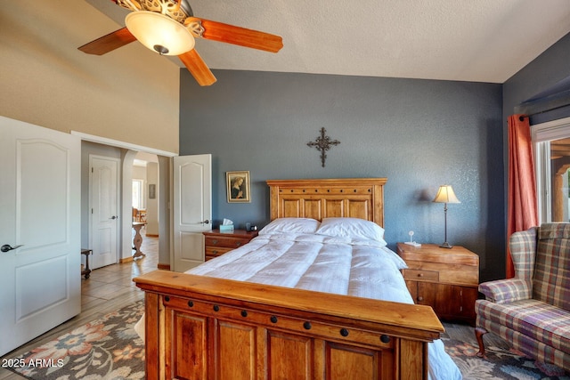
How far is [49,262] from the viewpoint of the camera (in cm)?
225

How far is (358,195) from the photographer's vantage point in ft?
10.2

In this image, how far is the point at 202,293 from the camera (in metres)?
1.17

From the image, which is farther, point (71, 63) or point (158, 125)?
point (158, 125)

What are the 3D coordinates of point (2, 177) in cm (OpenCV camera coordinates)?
(-234, -10, 192)

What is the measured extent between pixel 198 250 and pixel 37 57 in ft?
9.59

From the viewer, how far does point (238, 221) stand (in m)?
3.78

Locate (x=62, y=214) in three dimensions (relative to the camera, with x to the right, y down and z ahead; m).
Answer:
(-2.27, 0.25, 2.37)

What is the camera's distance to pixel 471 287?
2.36m

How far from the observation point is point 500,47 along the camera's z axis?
227 cm

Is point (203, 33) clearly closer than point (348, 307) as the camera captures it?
No

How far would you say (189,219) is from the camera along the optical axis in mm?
3857

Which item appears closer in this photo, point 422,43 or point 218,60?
point 422,43

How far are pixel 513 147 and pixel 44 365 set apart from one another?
4.85 metres

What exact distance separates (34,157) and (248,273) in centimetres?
229

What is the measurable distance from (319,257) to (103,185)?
4.52 m

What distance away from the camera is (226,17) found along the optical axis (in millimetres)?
2516

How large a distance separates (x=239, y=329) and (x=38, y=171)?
8.08 ft

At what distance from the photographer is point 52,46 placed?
93.3 inches

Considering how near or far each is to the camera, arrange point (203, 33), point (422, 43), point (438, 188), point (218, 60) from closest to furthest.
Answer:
1. point (203, 33)
2. point (422, 43)
3. point (438, 188)
4. point (218, 60)

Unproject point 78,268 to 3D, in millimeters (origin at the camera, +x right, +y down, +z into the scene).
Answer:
(-2270, 863, 2555)

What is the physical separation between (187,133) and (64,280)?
2622mm

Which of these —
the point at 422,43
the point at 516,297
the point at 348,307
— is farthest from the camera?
the point at 422,43
